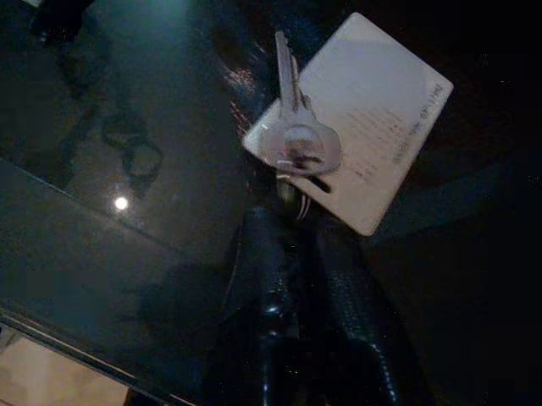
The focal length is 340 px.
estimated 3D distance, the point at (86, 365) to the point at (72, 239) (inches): 1.4
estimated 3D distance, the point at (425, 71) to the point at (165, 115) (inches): 4.1
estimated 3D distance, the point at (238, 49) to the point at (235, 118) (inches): 1.2
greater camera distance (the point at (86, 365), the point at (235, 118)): point at (235, 118)
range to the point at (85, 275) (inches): 4.0
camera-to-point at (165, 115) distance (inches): 4.6
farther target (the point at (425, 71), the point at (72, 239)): point at (425, 71)
